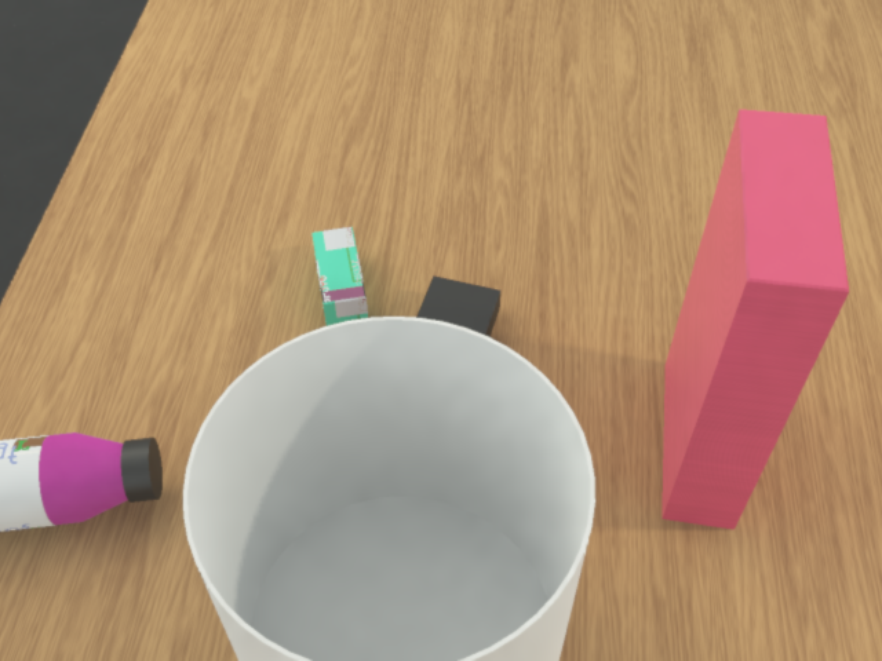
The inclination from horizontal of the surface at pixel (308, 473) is 90°.
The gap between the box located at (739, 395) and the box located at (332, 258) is 16.0 centimeters.
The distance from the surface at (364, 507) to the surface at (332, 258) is 14.8 centimeters.
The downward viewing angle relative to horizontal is 51°.
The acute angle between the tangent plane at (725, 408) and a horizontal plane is 90°.
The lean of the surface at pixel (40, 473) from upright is 68°.
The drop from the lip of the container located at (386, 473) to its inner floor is 13.4 centimeters.
